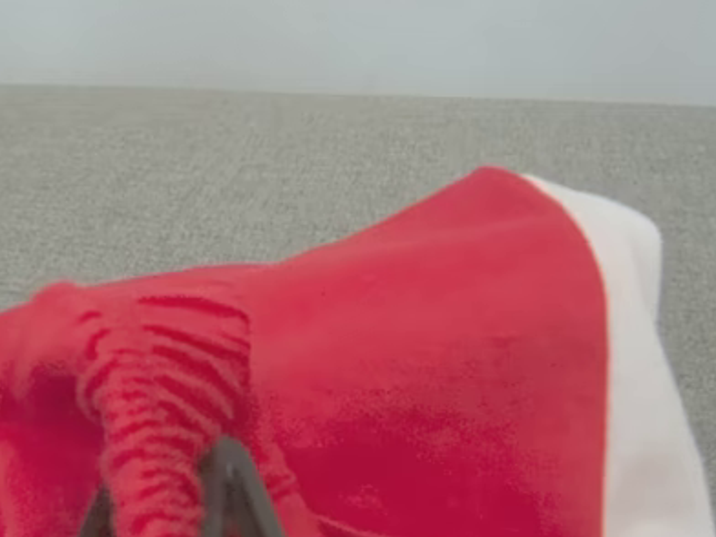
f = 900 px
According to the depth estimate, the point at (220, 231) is 0.27 m from the camera.
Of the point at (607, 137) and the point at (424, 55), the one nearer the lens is the point at (607, 137).
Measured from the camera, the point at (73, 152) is 0.33 m away.
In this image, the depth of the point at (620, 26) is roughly 0.50 m.
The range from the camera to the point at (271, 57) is 0.54 m.
